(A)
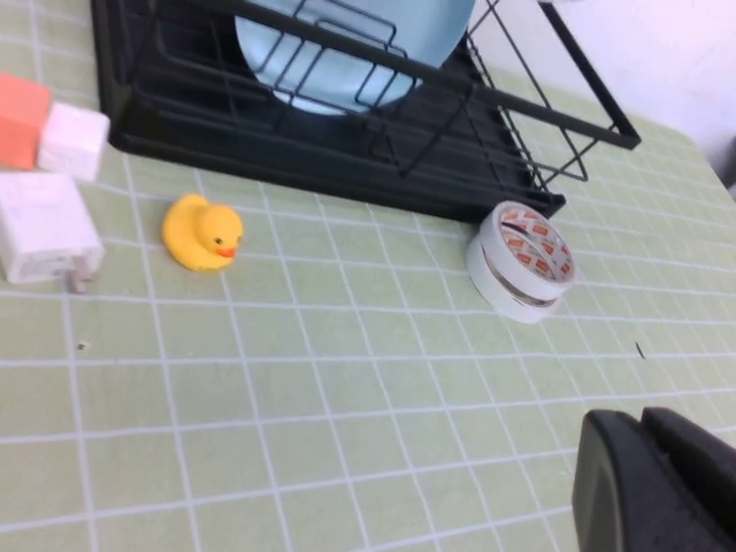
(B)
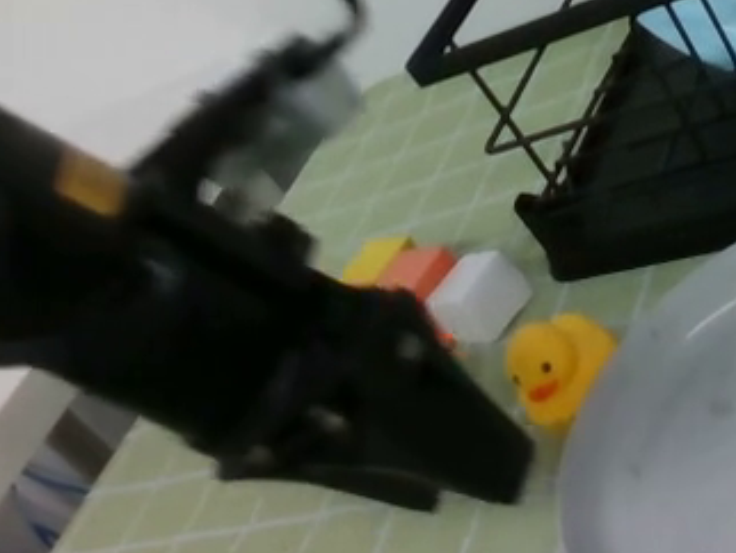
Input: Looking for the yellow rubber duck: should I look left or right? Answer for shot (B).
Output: right
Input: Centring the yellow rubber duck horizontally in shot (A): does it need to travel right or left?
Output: right
